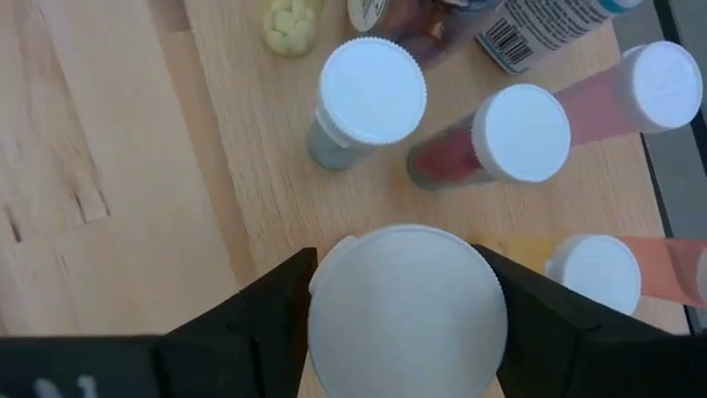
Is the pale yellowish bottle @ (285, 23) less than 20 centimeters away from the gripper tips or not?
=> yes
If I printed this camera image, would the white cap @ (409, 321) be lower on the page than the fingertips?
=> yes
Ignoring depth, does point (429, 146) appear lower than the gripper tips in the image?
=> no
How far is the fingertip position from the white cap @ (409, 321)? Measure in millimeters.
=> 30 millimeters
